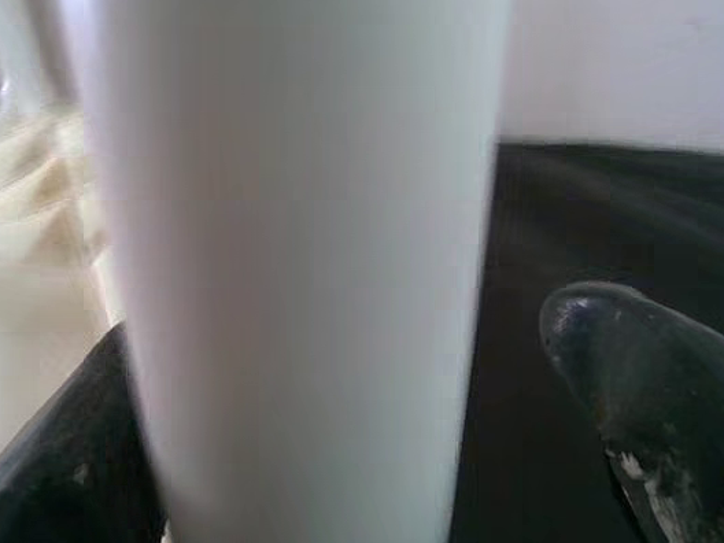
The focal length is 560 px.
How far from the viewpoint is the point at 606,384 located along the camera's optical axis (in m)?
0.081

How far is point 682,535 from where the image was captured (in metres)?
0.066

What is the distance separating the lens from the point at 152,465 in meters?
0.066

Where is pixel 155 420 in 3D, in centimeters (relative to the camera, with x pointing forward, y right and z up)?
(6.5, -2.4, -1.8)

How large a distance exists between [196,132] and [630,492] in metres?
0.071

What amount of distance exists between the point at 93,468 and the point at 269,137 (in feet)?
0.132

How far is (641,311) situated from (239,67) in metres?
0.061

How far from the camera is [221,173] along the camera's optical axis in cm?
5.6

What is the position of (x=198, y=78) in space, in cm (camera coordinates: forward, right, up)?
(5.1, -1.5, 1.8)

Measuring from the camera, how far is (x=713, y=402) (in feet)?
0.210

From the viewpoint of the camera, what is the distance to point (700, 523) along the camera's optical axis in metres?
0.064

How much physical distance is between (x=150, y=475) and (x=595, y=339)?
6.4cm

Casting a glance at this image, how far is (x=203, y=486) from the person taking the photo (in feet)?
0.212

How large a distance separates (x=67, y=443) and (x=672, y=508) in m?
0.070

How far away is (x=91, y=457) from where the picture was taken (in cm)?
6.0

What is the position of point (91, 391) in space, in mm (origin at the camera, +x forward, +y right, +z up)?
(64, -32, -14)

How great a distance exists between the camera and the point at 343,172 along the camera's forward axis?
0.186 feet
